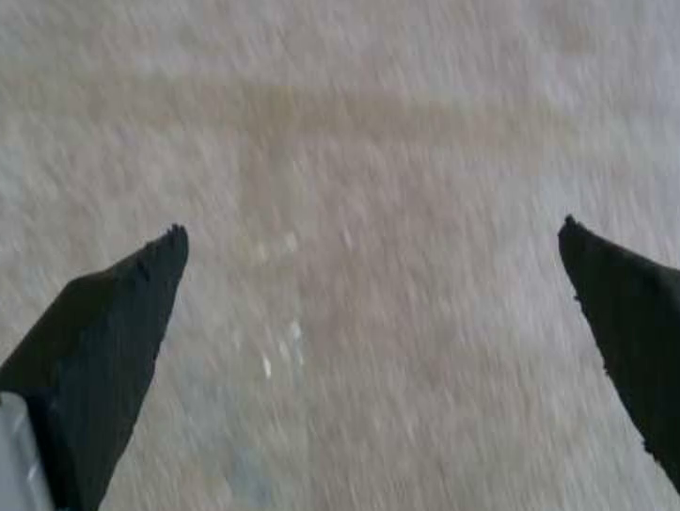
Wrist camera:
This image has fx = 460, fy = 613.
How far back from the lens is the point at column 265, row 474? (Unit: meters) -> 0.262 m
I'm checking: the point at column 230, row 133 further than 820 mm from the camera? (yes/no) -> no
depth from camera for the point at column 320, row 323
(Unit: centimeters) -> 30.8 cm
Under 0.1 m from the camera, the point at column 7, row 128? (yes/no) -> no
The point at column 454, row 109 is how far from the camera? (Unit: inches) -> 16.6 in
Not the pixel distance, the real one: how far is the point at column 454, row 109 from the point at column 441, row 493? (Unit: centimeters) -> 25.9 cm
